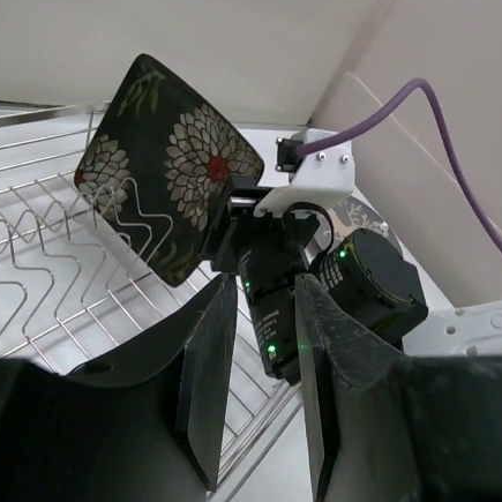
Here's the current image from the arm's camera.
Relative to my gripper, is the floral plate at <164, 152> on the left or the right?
left
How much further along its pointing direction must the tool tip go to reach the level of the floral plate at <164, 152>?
285 mm
